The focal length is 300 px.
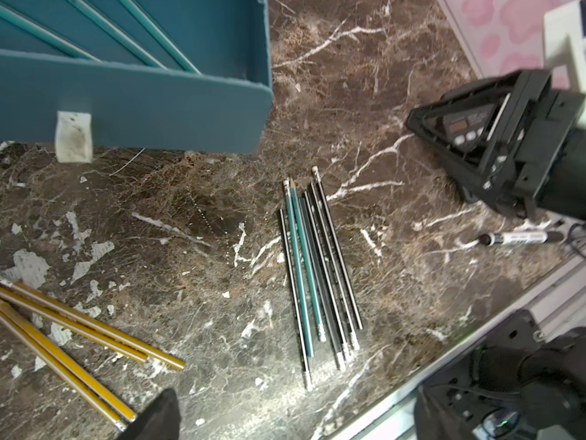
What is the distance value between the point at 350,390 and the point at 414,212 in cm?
22.2

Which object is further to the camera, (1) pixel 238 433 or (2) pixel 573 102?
(1) pixel 238 433

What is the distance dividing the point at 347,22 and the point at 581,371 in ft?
1.508

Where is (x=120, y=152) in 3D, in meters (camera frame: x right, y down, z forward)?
(-0.183, -0.066, 0.326)

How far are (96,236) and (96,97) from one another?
0.210m

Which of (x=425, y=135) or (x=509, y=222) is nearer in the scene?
(x=425, y=135)

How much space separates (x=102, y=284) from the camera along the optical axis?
0.961 feet

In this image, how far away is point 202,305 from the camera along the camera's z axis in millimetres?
309

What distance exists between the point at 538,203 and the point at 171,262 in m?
0.318

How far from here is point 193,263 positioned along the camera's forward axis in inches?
12.48

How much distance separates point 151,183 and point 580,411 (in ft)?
1.460

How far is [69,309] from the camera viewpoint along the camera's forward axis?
279 millimetres

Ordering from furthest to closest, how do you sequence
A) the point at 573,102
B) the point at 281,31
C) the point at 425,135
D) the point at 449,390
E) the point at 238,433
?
the point at 281,31, the point at 449,390, the point at 238,433, the point at 425,135, the point at 573,102

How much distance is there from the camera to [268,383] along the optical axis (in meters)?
0.307

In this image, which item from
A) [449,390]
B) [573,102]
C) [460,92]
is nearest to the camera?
[573,102]

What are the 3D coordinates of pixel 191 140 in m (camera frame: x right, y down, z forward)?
(-0.058, -0.042, 0.175)

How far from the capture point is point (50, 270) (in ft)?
0.937

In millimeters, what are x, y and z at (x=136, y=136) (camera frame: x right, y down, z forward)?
(-86, -42, 168)

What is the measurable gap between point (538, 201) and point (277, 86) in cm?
30.0

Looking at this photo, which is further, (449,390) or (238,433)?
(449,390)

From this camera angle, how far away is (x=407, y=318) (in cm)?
36.0

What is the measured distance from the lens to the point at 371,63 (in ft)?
1.424

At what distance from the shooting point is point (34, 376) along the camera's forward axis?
26.3 centimetres
